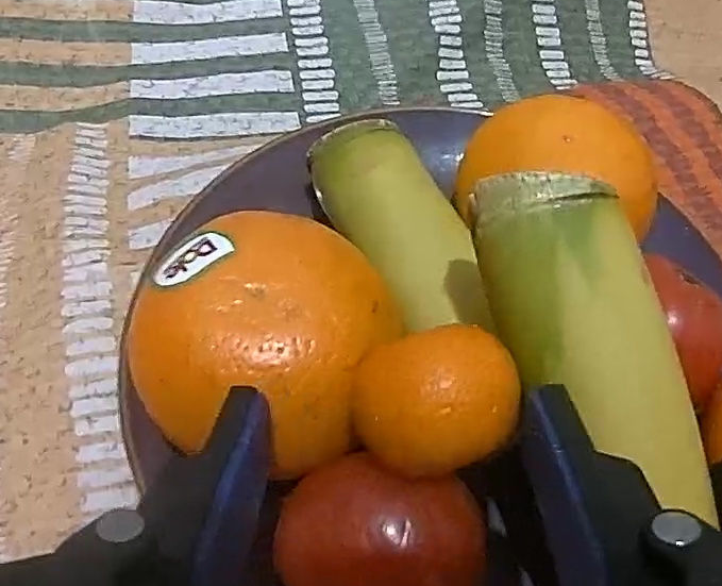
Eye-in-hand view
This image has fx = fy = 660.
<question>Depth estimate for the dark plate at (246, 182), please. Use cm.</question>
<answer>Approximately 21.1 cm.</answer>
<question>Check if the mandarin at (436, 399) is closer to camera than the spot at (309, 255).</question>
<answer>Yes.</answer>
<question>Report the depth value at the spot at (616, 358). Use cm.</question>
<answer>Approximately 12.3 cm.</answer>
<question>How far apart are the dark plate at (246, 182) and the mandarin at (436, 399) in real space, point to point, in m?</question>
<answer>Approximately 0.118 m.</answer>
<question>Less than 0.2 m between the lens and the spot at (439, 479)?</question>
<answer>Yes.</answer>
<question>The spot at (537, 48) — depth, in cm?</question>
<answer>Approximately 32.9 cm.</answer>
